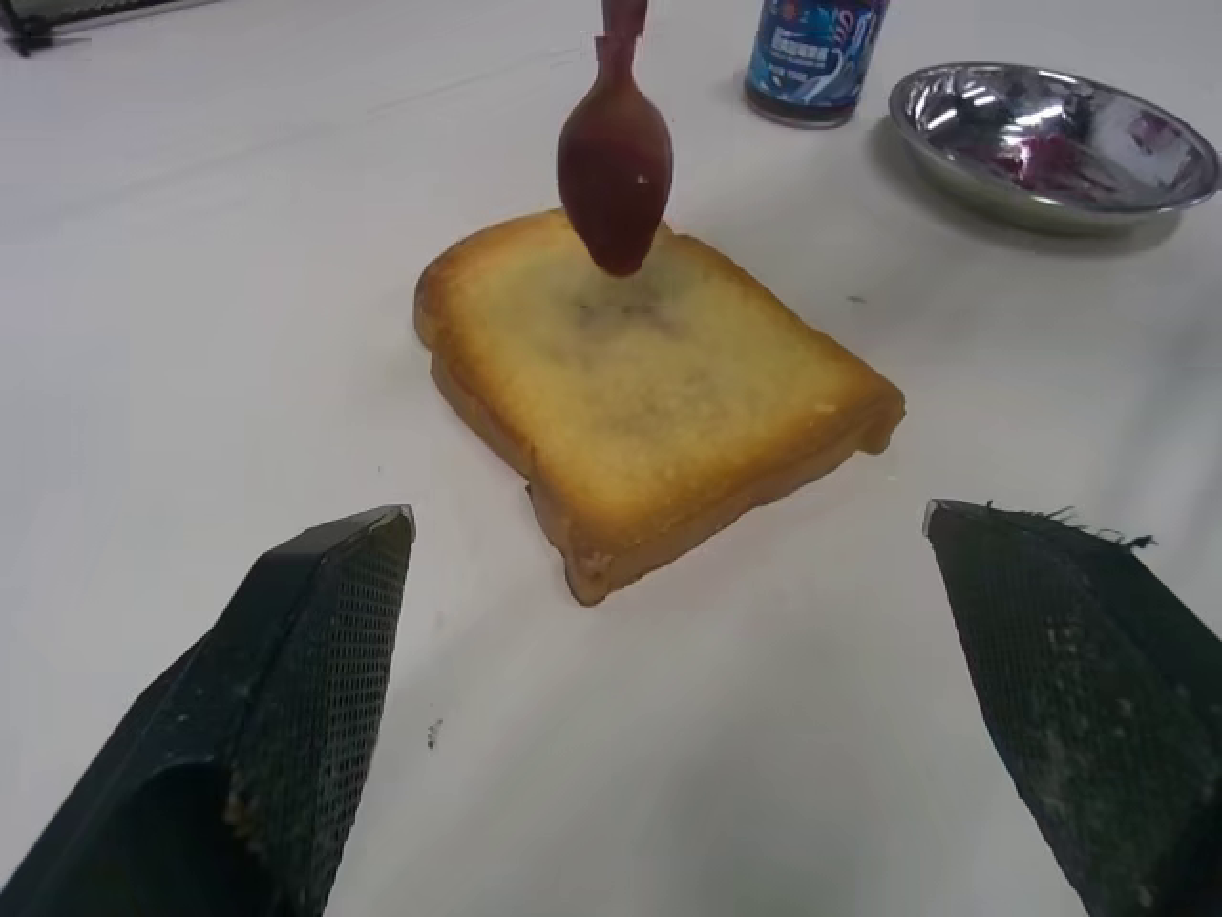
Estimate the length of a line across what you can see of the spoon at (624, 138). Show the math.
True span ≈ 2.8 cm
Endpoints: (560, 138), (671, 138)
Apparent span = 671 - 560 = 111 px
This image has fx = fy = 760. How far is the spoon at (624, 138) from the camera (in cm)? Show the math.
Distance = focal length × true span / apparent span = 760 × 2.8 / 111 = 19.2 cm
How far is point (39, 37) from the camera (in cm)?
36.7
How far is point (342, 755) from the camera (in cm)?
7.5
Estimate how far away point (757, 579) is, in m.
0.197
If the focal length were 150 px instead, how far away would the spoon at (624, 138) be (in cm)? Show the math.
Distance = focal length × true span / apparent span = 150 × 2.8 / 111 = 3.8 cm
